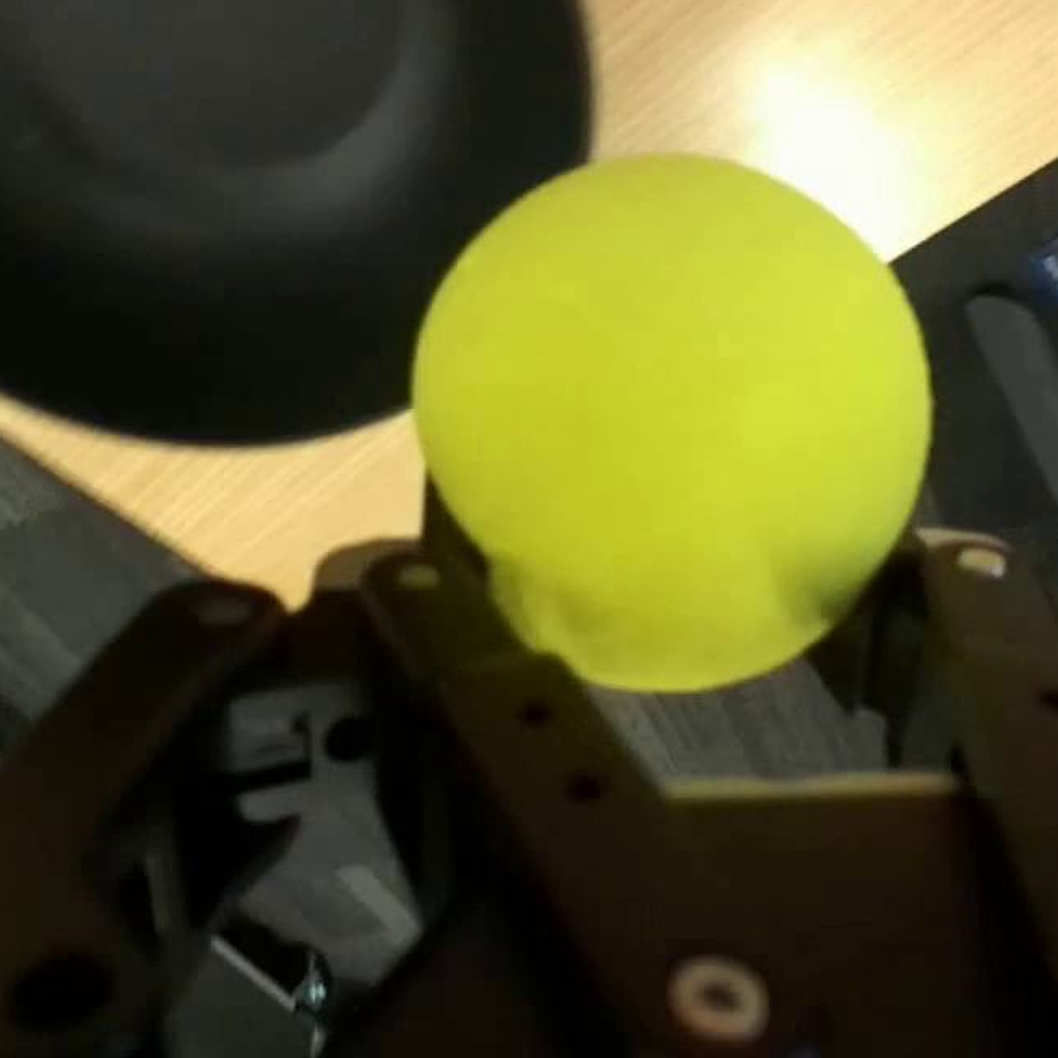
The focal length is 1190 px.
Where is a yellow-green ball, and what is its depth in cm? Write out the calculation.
Pixel: (669, 391)
Endpoints: (555, 179), (809, 647)
Span in pixels = √((809 - 555)² + (647 - 179)²) = 532 px
Physical span ≈ 5.8 cm
Depth = focal length · physical span / span in pixels = 1190 · 5.8 / 532 = 13.0 cm
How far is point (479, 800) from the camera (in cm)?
8.5
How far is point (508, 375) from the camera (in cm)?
13.2
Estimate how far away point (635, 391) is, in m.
0.128
